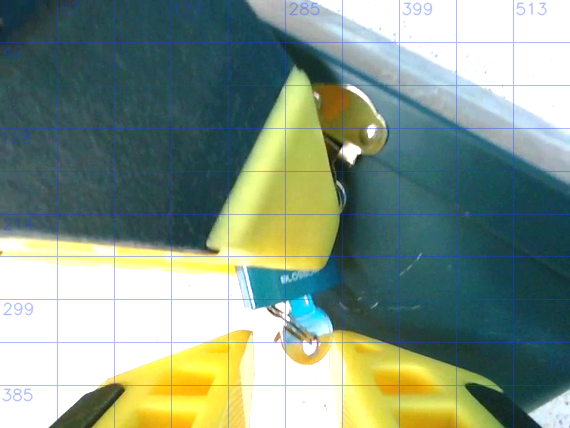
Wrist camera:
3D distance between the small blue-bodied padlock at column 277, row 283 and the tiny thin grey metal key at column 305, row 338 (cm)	1.8
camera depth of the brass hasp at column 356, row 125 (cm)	7.9
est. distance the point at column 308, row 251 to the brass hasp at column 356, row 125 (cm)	3.1
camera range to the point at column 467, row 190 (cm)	7.6
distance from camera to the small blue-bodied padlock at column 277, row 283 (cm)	7.7
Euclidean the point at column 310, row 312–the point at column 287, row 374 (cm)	12.5
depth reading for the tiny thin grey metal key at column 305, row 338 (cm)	8.5
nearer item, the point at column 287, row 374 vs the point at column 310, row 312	point at column 310, row 312
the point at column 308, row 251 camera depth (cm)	7.2
